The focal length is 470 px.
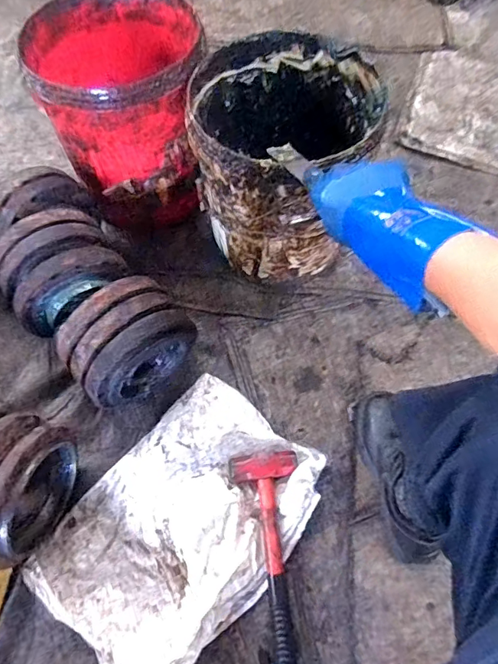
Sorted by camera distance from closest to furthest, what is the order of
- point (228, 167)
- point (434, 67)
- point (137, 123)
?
point (228, 167), point (137, 123), point (434, 67)

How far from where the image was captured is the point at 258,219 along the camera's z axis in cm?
76.7

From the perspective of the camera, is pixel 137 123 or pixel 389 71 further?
pixel 389 71

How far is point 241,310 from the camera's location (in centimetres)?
90.9

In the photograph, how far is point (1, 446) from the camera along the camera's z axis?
63.7 cm

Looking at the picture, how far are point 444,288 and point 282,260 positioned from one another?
0.502m

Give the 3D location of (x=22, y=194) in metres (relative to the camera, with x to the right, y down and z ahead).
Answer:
(-0.375, -0.227, 0.780)

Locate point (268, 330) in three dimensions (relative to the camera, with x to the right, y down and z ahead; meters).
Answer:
(0.036, -0.003, 0.896)

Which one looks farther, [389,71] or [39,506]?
[389,71]

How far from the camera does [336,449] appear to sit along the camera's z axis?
0.806 meters

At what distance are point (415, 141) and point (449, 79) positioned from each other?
0.260 metres

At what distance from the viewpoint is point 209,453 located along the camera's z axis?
0.766 m

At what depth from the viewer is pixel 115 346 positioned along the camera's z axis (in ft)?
2.278

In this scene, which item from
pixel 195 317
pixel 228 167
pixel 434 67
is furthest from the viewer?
pixel 434 67

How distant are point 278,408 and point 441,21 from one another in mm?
1221

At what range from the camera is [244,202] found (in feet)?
2.423

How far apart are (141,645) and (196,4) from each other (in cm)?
152.3

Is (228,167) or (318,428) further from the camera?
(318,428)

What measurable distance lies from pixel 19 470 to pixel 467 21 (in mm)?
1611

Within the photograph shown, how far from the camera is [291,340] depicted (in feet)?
2.916

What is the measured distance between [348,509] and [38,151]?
39.47 inches

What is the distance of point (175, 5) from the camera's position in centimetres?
83.4

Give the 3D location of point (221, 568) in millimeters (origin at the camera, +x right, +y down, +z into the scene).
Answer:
(-41, 352, 704)
